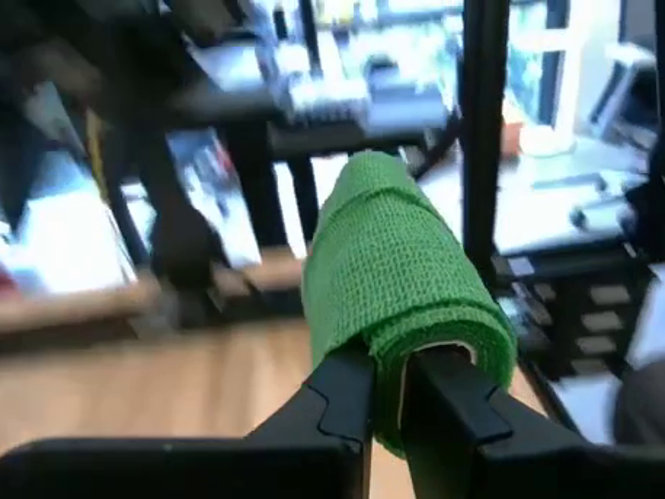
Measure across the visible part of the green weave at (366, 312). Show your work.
True size ≈ 4.2 cm
Edge pixels: (313, 349), (461, 249)
Size in the image = sqrt((461 - 313)^2 + (349 - 249)^2) = 179 px
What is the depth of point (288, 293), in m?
0.663
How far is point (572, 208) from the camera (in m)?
2.415
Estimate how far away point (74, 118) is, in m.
0.244
